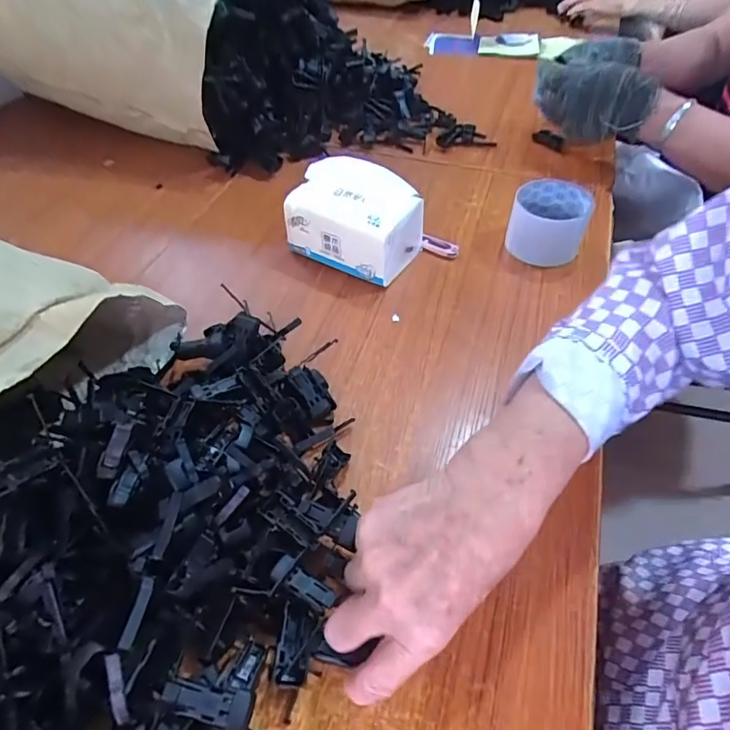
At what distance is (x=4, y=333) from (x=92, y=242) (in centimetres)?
39.3

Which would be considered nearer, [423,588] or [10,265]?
[423,588]

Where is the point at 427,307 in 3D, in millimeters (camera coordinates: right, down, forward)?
(66, -61, 514)

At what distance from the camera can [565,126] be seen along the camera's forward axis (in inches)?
25.47

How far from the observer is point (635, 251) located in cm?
33.1

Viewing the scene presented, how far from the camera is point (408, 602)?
25.1 cm

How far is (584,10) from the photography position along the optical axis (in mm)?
991

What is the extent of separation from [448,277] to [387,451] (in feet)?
0.756

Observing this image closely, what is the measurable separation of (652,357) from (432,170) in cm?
48.1

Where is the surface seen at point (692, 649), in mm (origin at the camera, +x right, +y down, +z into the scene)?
(197, 171, 292)

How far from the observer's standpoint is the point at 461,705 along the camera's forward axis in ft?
0.967

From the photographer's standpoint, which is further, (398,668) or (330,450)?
(330,450)

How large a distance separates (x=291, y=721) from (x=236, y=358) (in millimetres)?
269

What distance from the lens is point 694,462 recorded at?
1.016 meters

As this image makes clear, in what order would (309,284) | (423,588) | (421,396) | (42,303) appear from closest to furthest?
(423,588), (42,303), (421,396), (309,284)

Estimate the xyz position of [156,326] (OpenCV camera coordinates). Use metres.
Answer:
(-0.207, -0.038, 0.480)

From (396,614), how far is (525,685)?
0.118 metres

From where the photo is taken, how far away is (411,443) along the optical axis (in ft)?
1.346

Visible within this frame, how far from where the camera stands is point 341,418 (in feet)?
1.403

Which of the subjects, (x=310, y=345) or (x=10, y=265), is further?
(x=310, y=345)

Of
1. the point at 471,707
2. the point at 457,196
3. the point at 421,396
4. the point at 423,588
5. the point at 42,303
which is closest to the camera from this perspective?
the point at 423,588

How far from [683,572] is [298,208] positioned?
0.483m

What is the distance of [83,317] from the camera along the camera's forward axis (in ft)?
1.217
